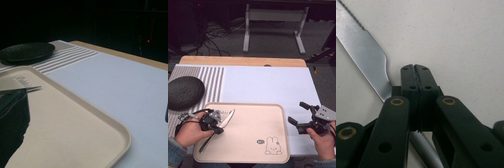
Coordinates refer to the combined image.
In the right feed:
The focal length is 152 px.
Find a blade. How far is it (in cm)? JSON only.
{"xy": [357, 42], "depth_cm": 10.9}
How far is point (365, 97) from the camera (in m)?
0.106
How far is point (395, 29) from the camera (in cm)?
11.3
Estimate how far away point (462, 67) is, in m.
0.117
